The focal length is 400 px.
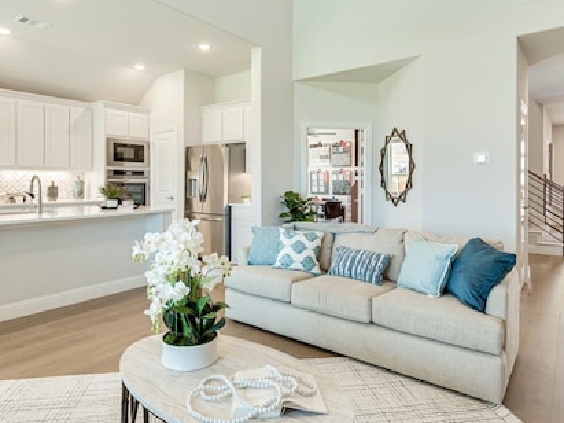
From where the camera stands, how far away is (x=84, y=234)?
3.89 m

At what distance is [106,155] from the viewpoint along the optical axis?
598 centimetres

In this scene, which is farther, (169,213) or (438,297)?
(169,213)

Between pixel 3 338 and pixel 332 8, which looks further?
pixel 332 8

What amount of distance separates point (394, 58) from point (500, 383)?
3.71 meters

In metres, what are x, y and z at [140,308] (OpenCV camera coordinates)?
(-1.36, 0.92, 3.73)

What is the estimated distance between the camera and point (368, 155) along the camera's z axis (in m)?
5.69

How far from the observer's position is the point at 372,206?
5717mm

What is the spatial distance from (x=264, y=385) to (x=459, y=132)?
3.93 meters

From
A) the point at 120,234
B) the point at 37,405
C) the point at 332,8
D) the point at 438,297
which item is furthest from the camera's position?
the point at 332,8

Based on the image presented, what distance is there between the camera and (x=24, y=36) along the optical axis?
434 cm

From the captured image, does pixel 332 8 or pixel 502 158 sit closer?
pixel 502 158

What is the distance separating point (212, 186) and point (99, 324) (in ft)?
9.14

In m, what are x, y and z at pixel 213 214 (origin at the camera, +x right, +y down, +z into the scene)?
(-1.00, 0.04, 5.68)

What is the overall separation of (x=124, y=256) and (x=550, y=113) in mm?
9375

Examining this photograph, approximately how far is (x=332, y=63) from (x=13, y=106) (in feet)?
14.5

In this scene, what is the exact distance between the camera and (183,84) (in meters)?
5.95

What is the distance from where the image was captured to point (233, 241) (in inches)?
222

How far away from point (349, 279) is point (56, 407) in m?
2.11

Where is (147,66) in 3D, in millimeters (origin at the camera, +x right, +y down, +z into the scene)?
(-2025, -2170, 5729)

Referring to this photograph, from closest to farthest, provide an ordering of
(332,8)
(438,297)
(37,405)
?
(37,405) < (438,297) < (332,8)

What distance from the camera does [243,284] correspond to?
3.37 metres

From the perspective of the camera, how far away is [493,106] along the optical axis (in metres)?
4.35
